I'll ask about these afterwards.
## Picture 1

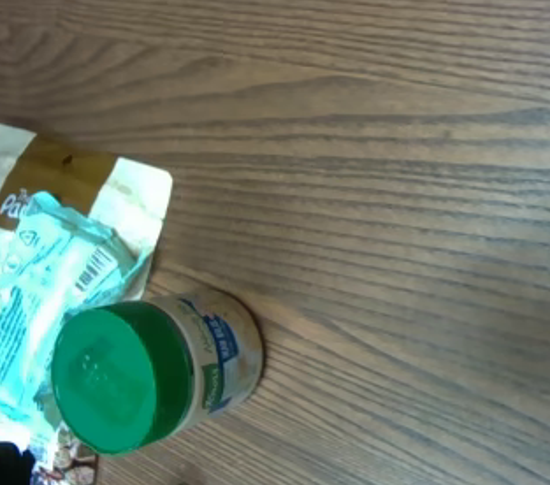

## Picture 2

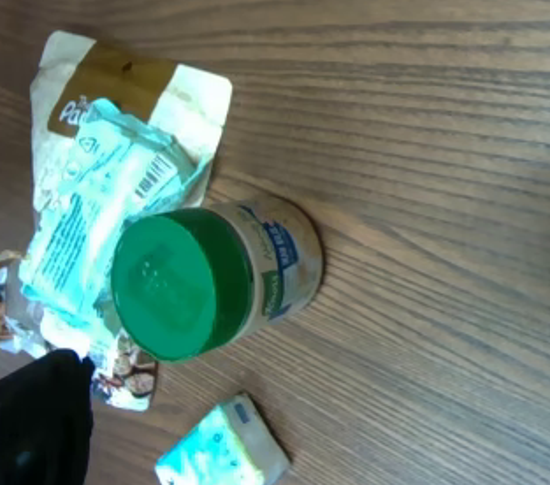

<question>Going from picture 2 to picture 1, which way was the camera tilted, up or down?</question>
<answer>up</answer>
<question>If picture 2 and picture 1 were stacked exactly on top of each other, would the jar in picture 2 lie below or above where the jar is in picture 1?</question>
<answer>above</answer>
